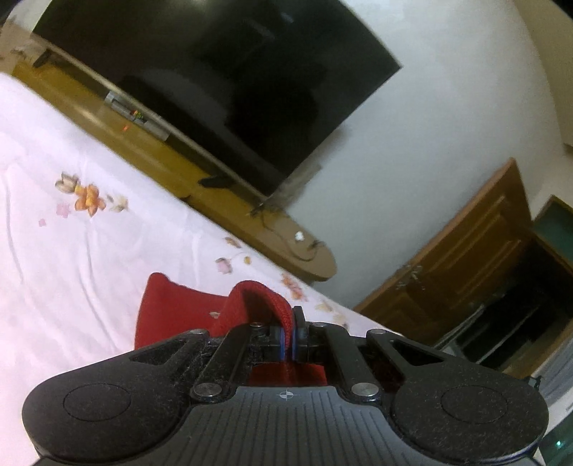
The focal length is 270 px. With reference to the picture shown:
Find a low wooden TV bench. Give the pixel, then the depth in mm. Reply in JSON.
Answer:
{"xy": [229, 215], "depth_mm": 736}

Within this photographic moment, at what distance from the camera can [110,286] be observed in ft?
0.650

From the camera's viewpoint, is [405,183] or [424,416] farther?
[405,183]

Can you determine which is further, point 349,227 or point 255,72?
point 349,227

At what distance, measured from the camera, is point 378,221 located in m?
1.312

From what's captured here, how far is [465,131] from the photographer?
108.4 centimetres

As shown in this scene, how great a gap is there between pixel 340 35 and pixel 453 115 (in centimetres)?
80.6

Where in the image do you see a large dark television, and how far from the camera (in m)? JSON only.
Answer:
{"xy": [229, 90], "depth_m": 0.665}

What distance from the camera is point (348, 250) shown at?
4.513ft

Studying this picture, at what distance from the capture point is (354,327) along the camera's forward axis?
56.9 centimetres

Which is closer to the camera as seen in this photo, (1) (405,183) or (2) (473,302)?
(1) (405,183)

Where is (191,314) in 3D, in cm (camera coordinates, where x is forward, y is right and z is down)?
(25.0, -9.5, 6.7)

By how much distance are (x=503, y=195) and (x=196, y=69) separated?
1669mm

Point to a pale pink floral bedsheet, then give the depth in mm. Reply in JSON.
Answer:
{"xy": [72, 251], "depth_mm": 180}

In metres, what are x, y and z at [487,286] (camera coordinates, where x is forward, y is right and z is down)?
(1.598, 1.517, 0.298)

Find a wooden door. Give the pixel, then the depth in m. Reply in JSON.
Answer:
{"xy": [466, 258], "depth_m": 1.405}

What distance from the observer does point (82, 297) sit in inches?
6.53

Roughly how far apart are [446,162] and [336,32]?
92.0cm

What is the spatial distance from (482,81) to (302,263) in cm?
136.4

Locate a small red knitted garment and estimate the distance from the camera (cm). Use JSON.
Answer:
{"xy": [172, 315], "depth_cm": 22.7}

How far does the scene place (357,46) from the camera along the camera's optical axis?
0.626 meters

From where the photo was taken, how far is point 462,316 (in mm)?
1749
